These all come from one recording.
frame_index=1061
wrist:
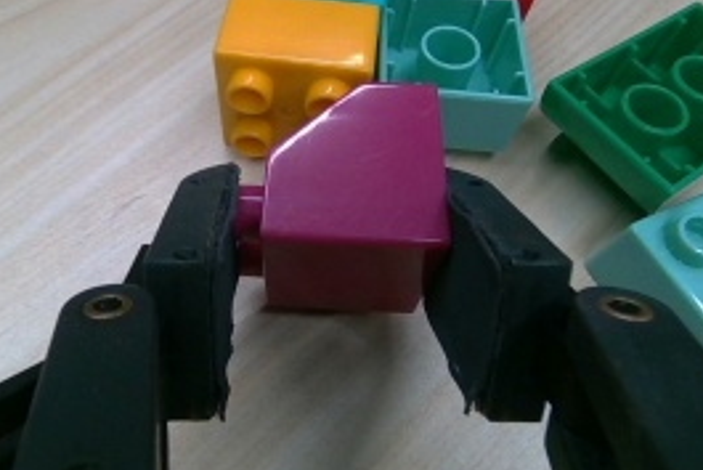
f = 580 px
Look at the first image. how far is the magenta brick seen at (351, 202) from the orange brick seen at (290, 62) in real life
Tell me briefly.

Around 3.8 centimetres, point to point.

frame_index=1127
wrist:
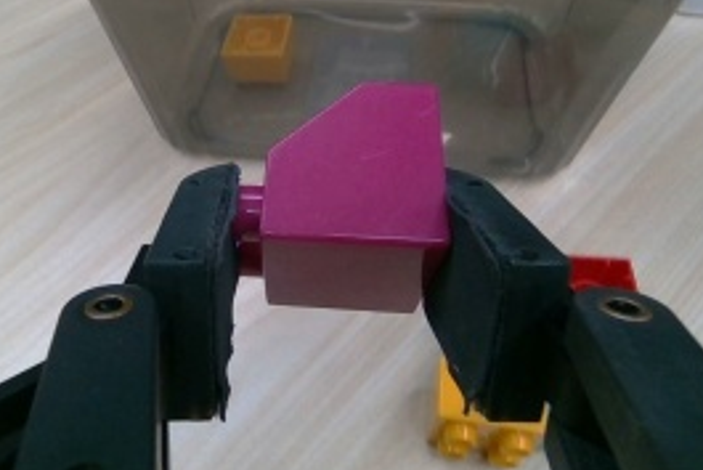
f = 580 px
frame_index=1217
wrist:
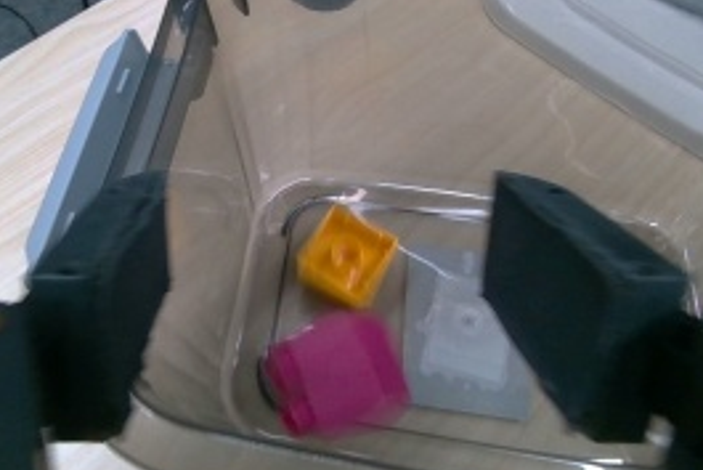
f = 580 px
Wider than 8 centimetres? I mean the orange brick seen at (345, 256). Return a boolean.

false

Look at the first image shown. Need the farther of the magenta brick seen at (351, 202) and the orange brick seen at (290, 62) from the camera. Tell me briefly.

Looks like the orange brick.

